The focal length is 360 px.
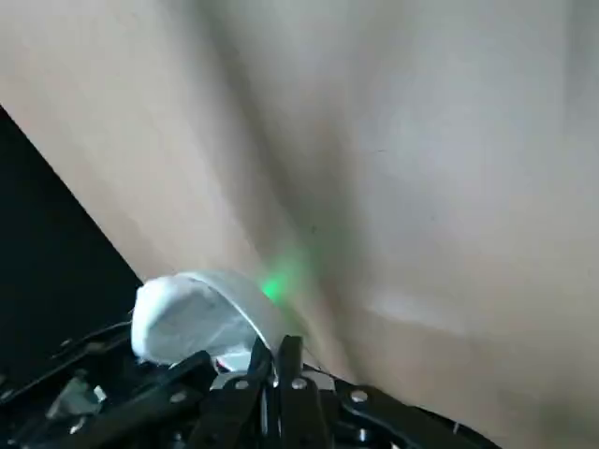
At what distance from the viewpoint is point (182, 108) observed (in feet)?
1.92

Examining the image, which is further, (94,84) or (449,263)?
(94,84)

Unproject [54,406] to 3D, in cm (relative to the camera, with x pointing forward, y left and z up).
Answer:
(21.4, 14.7, -10.8)

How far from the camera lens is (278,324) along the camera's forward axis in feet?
0.49

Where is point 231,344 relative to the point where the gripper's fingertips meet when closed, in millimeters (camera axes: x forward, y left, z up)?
(10, 23, 0)

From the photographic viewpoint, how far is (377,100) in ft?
1.26

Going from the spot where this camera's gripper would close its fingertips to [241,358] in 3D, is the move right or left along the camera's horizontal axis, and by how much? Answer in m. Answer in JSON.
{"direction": "left", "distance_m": 0.020}

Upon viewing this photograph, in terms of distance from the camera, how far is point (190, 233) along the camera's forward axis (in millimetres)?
868

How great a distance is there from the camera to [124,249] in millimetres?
1280

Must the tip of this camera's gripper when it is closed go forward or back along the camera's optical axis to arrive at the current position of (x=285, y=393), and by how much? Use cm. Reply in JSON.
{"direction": "back", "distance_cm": 5.1}

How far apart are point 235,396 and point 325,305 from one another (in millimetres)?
630

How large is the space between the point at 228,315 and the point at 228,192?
524 millimetres

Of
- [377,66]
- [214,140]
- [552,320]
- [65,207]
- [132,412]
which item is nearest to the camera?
[132,412]

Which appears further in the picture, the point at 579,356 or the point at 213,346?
the point at 579,356

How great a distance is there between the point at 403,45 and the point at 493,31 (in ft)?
0.25

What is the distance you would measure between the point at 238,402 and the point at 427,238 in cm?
40.7

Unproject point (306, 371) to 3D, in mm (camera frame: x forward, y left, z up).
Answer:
(124, -2, -50)

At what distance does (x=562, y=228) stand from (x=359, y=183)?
0.22 metres

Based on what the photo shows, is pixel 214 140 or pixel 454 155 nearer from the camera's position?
pixel 454 155

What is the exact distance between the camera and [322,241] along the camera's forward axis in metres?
0.59

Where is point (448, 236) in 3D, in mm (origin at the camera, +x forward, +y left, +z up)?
(442, -181, -12)

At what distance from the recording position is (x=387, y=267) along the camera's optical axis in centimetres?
54.2

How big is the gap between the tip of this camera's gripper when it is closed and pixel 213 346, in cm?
3.4

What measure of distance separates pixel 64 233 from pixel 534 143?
1.41 m

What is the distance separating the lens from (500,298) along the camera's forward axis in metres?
0.46

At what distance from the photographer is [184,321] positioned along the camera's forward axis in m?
0.15

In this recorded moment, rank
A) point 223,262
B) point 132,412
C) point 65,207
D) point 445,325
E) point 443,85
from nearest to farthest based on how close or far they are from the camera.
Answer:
point 132,412
point 443,85
point 445,325
point 223,262
point 65,207
